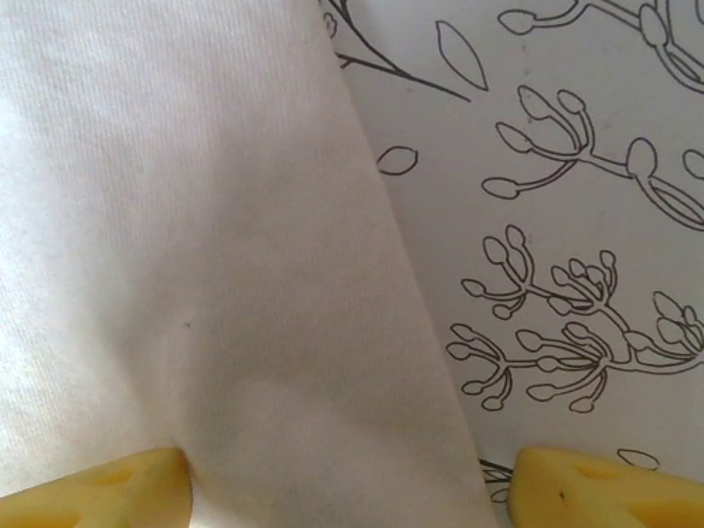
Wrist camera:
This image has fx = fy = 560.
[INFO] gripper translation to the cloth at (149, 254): Left 0.033 m, up 0.036 m, forward 0.011 m
